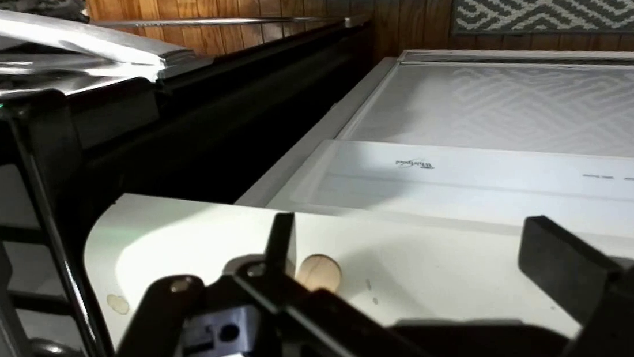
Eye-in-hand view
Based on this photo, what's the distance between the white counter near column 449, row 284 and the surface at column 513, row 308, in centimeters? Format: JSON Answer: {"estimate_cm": 2.3}
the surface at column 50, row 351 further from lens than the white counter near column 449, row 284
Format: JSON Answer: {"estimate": true}
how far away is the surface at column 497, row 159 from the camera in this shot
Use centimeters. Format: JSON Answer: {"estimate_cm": 30.1}
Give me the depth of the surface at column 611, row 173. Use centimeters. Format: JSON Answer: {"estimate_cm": 27.6}
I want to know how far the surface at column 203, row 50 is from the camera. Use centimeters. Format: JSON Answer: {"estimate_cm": 116.6}
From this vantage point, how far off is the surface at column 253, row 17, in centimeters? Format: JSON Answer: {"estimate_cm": 108.8}
